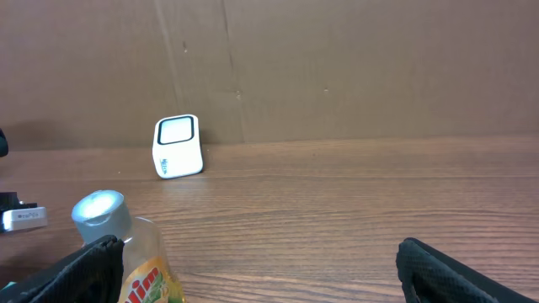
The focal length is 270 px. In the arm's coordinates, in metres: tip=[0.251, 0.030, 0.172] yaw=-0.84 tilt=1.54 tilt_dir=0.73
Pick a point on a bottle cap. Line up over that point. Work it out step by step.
Bottle cap: at (99, 214)
Where the gripper would land: below the picture
Error right in the picture ≈ -0.116 m
Error up in the picture ≈ 0.074 m
Picture right, in the arm's axes = (cos(yaw), sin(yaw)) = (cos(-0.84), sin(-0.84)) = (0.667, -0.745)
Picture up, in the arm's axes = (-sin(yaw), cos(yaw)) = (0.745, 0.667)
Move = error right × picture right + error up × picture up = -0.116 × (0.667, -0.745) + 0.074 × (0.745, 0.667) = (-0.022, 0.136) m
Target = tip + move = (0.251, 0.030) + (-0.022, 0.136) = (0.229, 0.166) m
Length of the move = √((-0.022)² + 0.136²) = 0.138 m
Lined up already (within 0.02 m)? 0.138 ≥ 0.02, so no
